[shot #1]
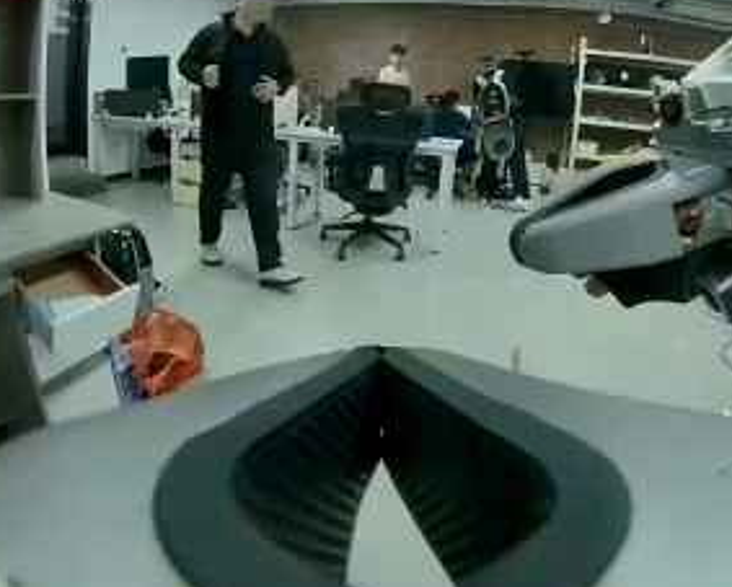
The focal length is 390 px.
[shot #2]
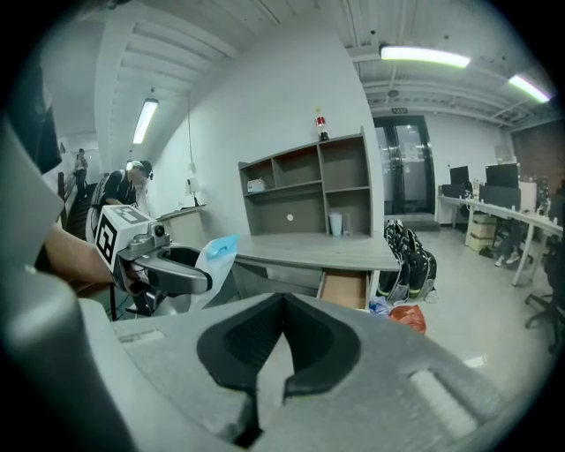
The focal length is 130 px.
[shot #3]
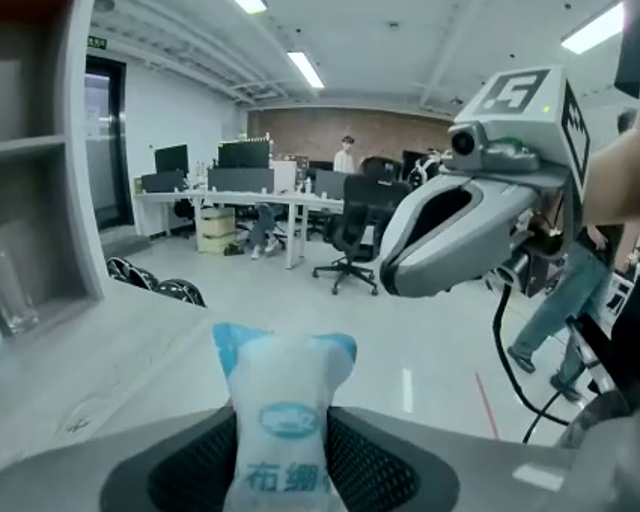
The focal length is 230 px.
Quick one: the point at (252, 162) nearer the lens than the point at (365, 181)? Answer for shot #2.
no
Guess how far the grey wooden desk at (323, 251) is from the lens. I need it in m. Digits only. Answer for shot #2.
0.62
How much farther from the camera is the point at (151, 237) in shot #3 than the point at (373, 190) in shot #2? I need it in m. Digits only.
2.30
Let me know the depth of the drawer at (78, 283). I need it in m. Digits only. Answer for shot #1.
0.80
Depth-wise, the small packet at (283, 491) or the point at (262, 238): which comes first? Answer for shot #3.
small packet at (283, 491)
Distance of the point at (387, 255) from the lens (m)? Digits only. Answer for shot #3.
0.14
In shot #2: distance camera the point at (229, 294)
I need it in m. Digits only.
1.02
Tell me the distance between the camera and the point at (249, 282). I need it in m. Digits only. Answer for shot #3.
2.04
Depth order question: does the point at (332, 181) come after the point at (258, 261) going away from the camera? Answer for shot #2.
yes
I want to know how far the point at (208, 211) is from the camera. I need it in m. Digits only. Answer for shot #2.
1.50
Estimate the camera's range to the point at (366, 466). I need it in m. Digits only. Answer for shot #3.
0.06
